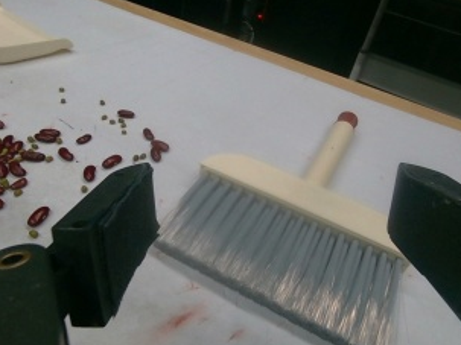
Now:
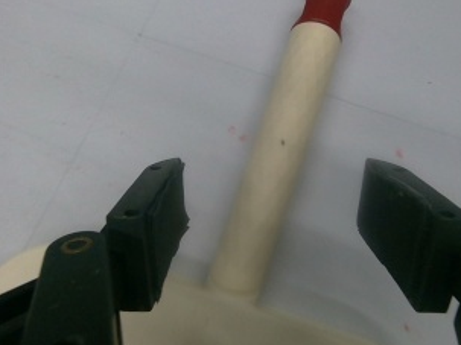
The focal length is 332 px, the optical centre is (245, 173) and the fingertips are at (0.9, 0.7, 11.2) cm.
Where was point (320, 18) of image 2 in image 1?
[346, 121]
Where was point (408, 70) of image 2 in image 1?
[387, 154]
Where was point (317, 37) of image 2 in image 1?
[345, 127]
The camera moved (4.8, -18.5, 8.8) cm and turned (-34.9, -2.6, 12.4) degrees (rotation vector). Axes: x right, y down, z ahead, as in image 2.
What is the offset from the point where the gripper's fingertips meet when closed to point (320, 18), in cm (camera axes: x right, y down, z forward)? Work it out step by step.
In image 1: (346, 121)
Lens distortion: small
Without the rotation = (346, 121) rotated by (34.9, 2.6, -12.4) degrees = (360, -185)
Disparity in y = -185 - 18 = -203 px
Pixels from centre = -185 - 173 = -358 px
Depth = (focal length * move down - pixels from centre * move ahead) / disparity = (332 * (-18.5) - (-358) * 8.8) / (-203) = (-6142 - (-3150.4)) / (-203) = -2991.6 / (-203) = 14.7 cm
Right of the camera = (x - centre x) * depth / focal length = (320 - 245) * 14.7 / 332 = 3.3 cm
Down from the camera = (y - centre y) * depth / focal length = (18 - 173) * 14.7 / 332 = -6.9 cm
From the fingertips = (right, down, depth) - fingertips = (3.3, -6.9, 14.7) - (0.9, 0.7, 11.2) = (2.4, -7.6, 3.5) cm
Between the fingers? no
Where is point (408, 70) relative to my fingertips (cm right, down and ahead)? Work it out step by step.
In image 1: (387, 154)
Lens distortion: small
Without the rotation = (387, 154) rotated by (34.9, 2.6, -12.4) degrees = (417, -139)
Disparity in y = -139 - 70 = -209 px
Pixels from centre = -139 - 173 = -312 px
Depth = (focal length * move down - pixels from centre * move ahead) / disparity = (332 * (-18.5) - (-312) * 8.8) / (-209) = (-6142 - (-2745.6)) / (-209) = -3396.4 / (-209) = 16.3 cm
Right of the camera = (x - centre x) * depth / focal length = (408 - 245) * 16.3 / 332 = 8.0 cm
Down from the camera = (y - centre y) * depth / focal length = (70 - 173) * 16.3 / 332 = -5.1 cm
From the fingertips = (right, down, depth) - fingertips = (8.0, -5.1, 16.3) - (0.9, 0.7, 11.2) = (7.1, -5.8, 5.1) cm
Between the fingers? no
